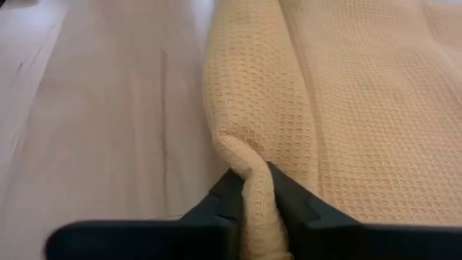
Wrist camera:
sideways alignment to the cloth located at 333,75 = Right: 60 mm.
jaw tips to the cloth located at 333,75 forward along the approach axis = 70 mm.
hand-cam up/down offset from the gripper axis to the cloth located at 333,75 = Up: 35 mm.
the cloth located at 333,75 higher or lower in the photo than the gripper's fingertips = Higher.
